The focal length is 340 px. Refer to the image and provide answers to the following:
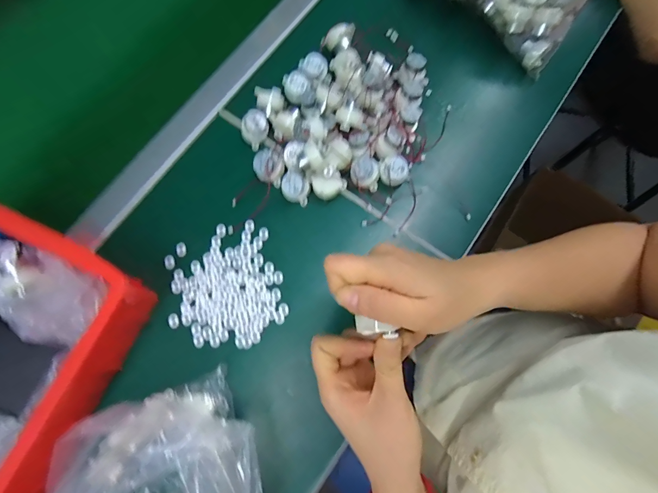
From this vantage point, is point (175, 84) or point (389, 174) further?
point (175, 84)

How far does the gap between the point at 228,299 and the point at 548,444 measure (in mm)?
301

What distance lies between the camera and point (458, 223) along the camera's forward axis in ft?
1.292

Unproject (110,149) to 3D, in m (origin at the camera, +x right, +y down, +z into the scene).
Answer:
(-0.417, -0.185, 0.650)

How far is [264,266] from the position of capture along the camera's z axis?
381 mm

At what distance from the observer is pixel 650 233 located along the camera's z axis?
323mm

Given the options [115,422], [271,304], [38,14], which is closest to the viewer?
[115,422]

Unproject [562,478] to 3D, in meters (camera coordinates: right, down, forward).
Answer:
(0.141, 0.140, 0.206)

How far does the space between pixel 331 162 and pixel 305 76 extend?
119 millimetres

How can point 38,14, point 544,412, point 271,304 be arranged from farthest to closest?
point 38,14
point 271,304
point 544,412

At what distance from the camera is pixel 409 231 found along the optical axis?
391mm

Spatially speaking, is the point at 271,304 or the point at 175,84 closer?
the point at 271,304

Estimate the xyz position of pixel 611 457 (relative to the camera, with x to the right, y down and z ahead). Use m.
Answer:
(0.159, 0.119, 0.192)

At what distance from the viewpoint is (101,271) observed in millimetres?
300

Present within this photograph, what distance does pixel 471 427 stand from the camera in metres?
0.281

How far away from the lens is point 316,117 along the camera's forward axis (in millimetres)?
381

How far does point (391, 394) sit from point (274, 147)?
307mm

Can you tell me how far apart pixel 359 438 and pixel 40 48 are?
761 millimetres

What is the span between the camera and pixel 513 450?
23.5 cm

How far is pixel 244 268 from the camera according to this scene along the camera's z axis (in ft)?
1.246

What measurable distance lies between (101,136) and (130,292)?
1.434 feet

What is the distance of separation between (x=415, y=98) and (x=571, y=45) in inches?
14.20
